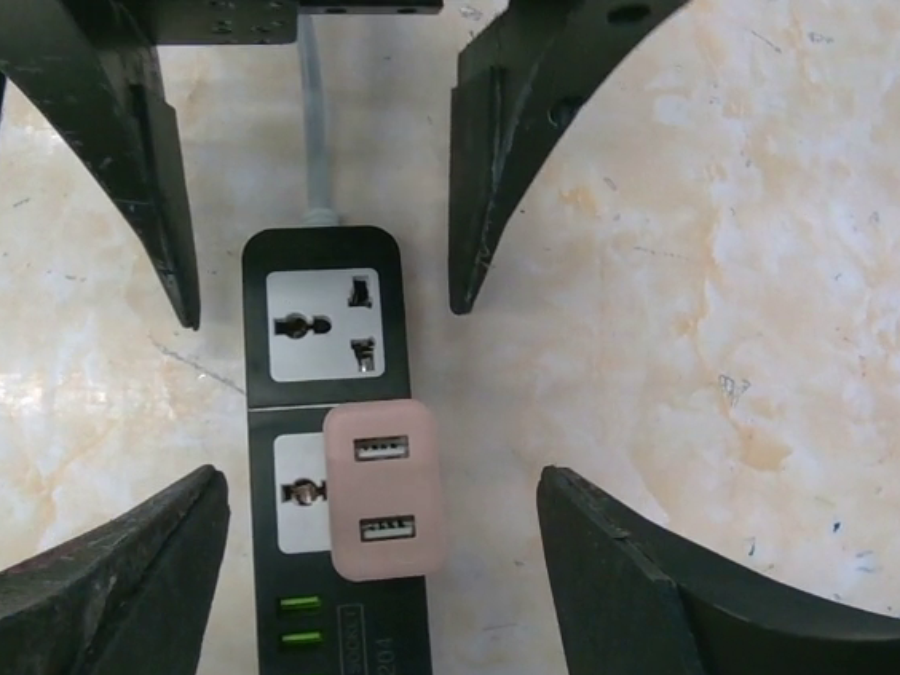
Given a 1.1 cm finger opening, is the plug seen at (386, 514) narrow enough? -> no
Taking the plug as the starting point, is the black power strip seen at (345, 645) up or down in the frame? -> down
